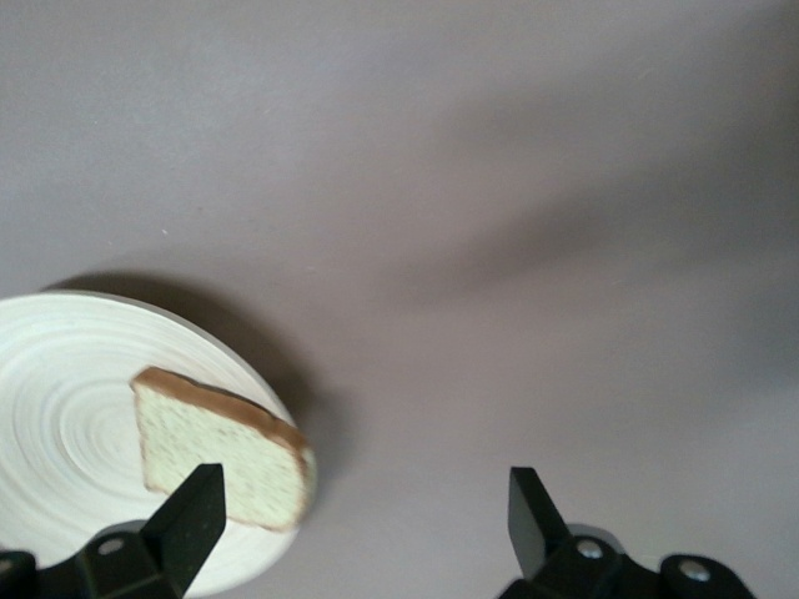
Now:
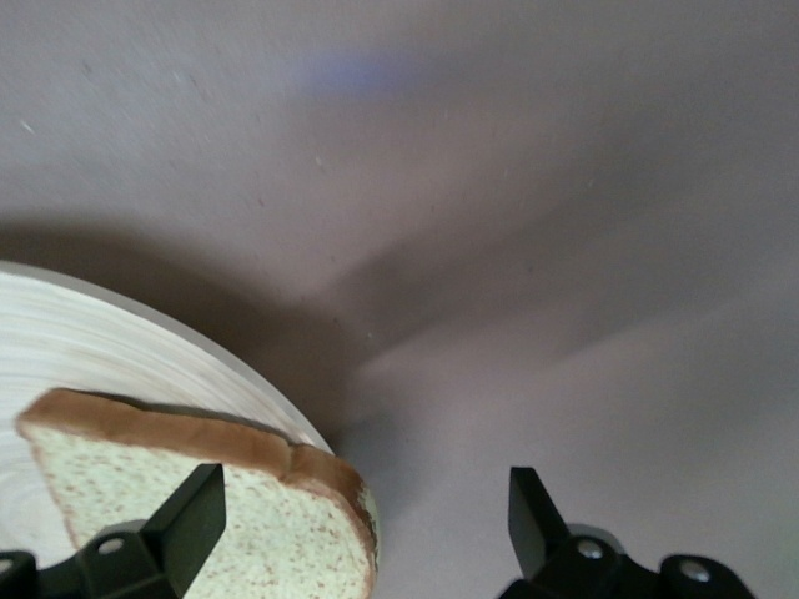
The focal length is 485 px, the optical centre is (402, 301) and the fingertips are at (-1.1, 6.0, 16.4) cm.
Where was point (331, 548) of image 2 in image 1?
[284, 478]
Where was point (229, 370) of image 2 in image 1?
[246, 373]
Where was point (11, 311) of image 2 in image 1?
[142, 326]
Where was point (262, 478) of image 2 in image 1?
[254, 432]
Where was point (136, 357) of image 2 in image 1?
[199, 358]
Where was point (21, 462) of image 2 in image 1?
[125, 404]
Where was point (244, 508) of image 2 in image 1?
[241, 448]
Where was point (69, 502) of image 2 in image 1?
[146, 430]
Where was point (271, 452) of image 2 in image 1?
[261, 420]
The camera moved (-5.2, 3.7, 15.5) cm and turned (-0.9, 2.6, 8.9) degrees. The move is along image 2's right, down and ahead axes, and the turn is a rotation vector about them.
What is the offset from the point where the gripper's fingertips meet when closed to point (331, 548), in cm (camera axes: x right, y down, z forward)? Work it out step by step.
Match in image 1: (284, 478)
Lens distortion: small
Without the rotation = (284, 478) rotated by (0.9, -2.6, -8.9) degrees = (290, 489)
Disparity in y = 489 - 548 = -59 px
Pixels from centre = 489 - 301 = 188 px
Depth = (focal length * move down - pixels from centre * move ahead) / disparity = (485 * 3.7 - 188 * 15.5) / (-59) = (1794.5 - 2914) / (-59) = -1119.5 / (-59) = 19.0 cm
Right of the camera = (x - centre x) * depth / focal length = (331 - 402) * 19.0 / 485 = -2.8 cm
Down from the camera = (y - centre y) * depth / focal length = (548 - 301) * 19.0 / 485 = 9.7 cm
From the fingertips = (right, down, depth) - fingertips = (-2.8, 9.7, 19.0) - (-1.1, 6.0, 16.4) = (-1.7, 3.7, 2.6) cm
Is that point where the fingertips would close? no
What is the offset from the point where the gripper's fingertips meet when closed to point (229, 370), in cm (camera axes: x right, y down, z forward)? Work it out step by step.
Match in image 1: (246, 373)
Lens distortion: small
Without the rotation = (246, 373) rotated by (0.9, -2.6, -8.9) degrees = (235, 392)
Disparity in y = 392 - 370 = 22 px
Pixels from centre = 392 - 301 = 91 px
Depth = (focal length * move down - pixels from centre * move ahead) / disparity = (485 * 3.7 - 91 * 15.5) / 22 = (1794.5 - 1410.5) / 22 = 384 / 22 = 17.5 cm
Right of the camera = (x - centre x) * depth / focal length = (229 - 402) * 17.5 / 485 = -6.2 cm
Down from the camera = (y - centre y) * depth / focal length = (370 - 301) * 17.5 / 485 = 2.5 cm
From the fingertips = (right, down, depth) - fingertips = (-6.2, 2.5, 17.5) - (-1.1, 6.0, 16.4) = (-5.1, -3.5, 1.1) cm
Is that point where the fingertips would close? no
